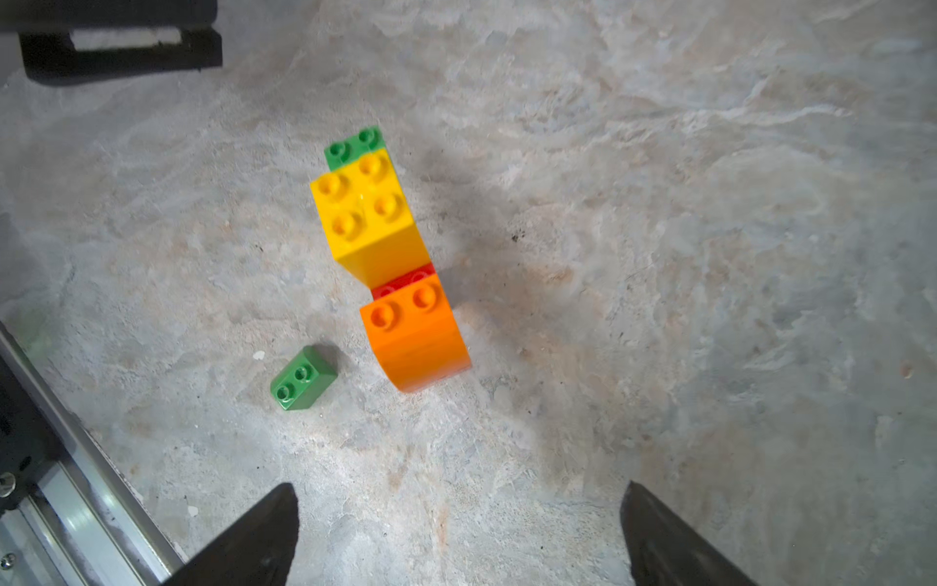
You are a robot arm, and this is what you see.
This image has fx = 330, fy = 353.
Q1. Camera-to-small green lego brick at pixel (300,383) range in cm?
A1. 22.4 cm.

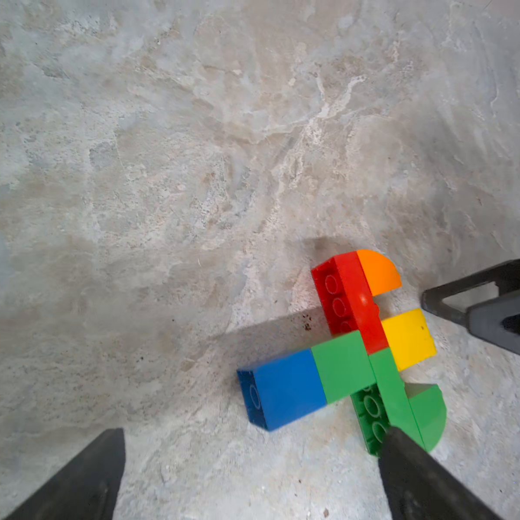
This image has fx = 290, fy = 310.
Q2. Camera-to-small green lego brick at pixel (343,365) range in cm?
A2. 17.4 cm.

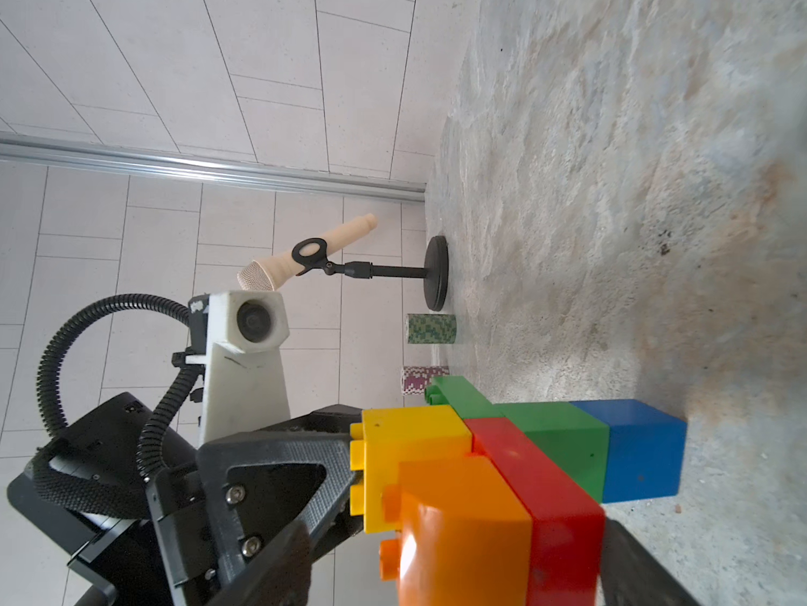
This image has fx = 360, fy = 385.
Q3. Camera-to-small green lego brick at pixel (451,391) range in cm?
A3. 17.8 cm.

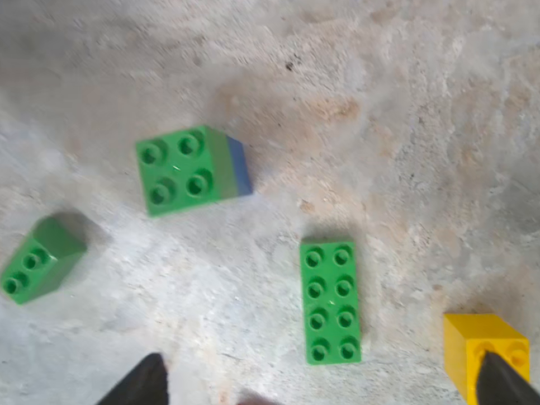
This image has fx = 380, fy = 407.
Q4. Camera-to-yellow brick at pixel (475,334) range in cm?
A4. 20.3 cm.

